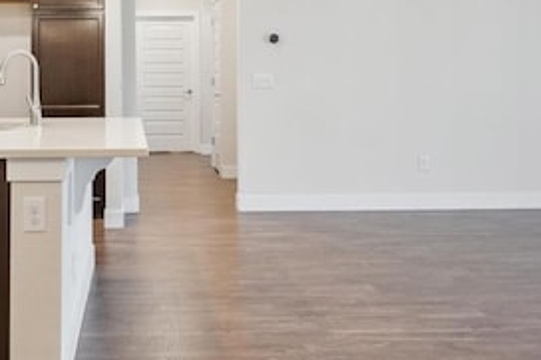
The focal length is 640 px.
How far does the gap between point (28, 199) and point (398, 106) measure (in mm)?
4017

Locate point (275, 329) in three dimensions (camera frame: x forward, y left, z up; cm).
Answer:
(300, 0, -64)

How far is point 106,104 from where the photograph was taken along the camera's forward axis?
4.57m

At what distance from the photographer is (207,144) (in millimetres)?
9212

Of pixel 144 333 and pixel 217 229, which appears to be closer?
pixel 144 333

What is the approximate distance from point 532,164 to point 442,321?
3053mm

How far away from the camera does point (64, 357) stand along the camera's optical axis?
2.21 m

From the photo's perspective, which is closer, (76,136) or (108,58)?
(76,136)

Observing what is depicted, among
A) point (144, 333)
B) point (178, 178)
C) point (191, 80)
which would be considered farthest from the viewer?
point (191, 80)

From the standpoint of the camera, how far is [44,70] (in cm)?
452

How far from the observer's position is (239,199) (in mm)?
5420

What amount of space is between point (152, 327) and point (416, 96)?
11.3ft

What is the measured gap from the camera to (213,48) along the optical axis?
8.12 m

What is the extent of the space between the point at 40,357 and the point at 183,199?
3.75 metres

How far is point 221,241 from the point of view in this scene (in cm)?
445

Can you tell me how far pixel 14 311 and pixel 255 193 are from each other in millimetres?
3414

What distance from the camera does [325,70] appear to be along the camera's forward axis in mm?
5409

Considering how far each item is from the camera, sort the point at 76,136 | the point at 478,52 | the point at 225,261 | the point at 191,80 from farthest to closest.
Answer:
1. the point at 191,80
2. the point at 478,52
3. the point at 225,261
4. the point at 76,136

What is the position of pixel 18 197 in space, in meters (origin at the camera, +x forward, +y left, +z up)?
(2.06, 0.84, -0.07)

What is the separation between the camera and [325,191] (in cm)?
554

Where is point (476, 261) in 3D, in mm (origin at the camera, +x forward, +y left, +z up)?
(4244, -1168, -450)

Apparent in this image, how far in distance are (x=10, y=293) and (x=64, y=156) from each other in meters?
0.52

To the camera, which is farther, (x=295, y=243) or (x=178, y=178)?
(x=178, y=178)
